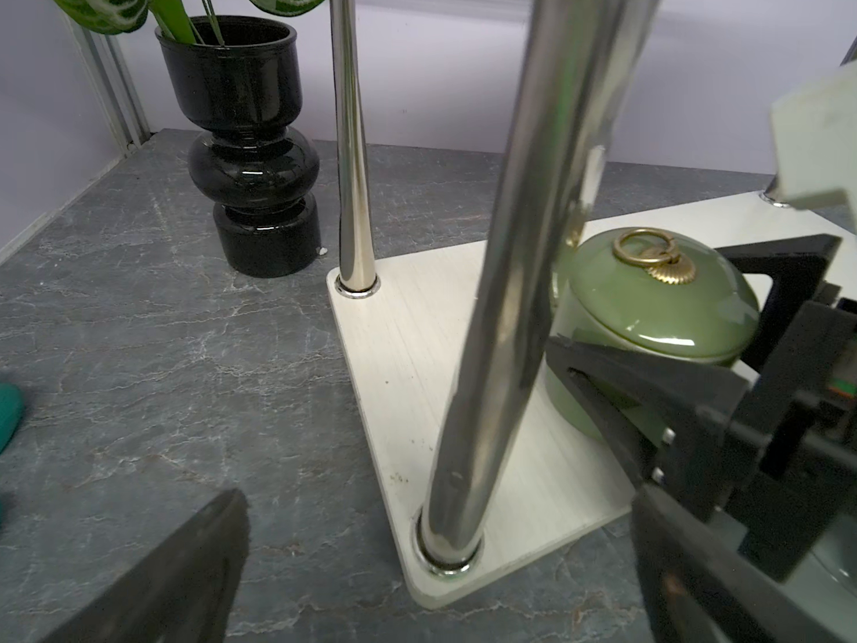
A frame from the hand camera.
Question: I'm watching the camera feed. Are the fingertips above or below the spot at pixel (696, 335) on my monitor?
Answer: below

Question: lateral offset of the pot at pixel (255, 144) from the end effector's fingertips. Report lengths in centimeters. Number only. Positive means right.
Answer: -13.4

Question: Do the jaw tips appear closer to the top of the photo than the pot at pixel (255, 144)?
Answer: no

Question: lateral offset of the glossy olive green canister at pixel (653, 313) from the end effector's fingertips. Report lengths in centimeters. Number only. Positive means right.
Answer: +8.5

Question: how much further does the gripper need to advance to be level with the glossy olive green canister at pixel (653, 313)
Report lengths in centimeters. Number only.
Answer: 6.8

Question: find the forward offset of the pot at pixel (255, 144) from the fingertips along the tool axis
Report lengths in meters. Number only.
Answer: 0.252

